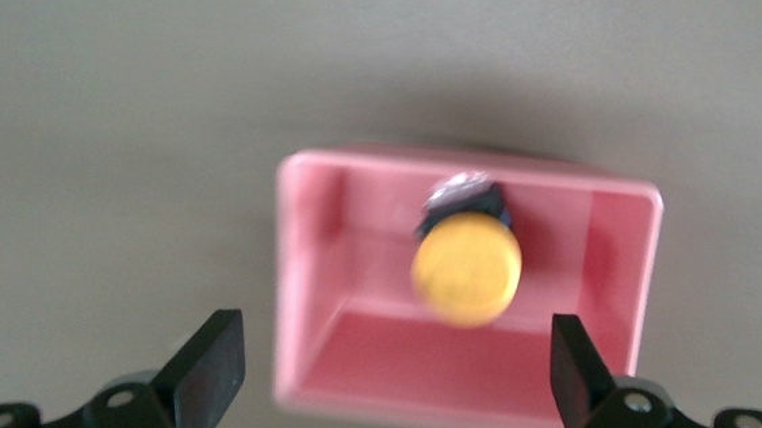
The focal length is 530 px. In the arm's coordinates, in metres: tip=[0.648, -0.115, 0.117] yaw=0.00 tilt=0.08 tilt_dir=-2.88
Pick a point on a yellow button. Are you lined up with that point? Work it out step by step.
Yellow button: at (467, 259)
Going straight down, the gripper lands at: (413, 282)
Gap right in the picture ≈ 0.020 m
Gap up in the picture ≈ 0.010 m
Picture right, in the arm's axes = (cos(yaw), sin(yaw)) = (cos(0.00), sin(0.00)) = (1.000, 0.000)
Picture up, in the arm's axes = (-sin(yaw), cos(yaw)) = (0.000, 1.000)
Move = gap right * picture right + gap up * picture up = 0.020 * (1.000, 0.000) + 0.010 * (0.000, 1.000) = (0.020, 0.010) m
New position = tip + move = (0.648, -0.115) + (0.020, 0.010) = (0.668, -0.105) m
Length of the move = sqrt(0.020^2 + 0.010^2) = 0.022 m
Lined up (within 0.02 m)? 0.022 >= 0.02, so no
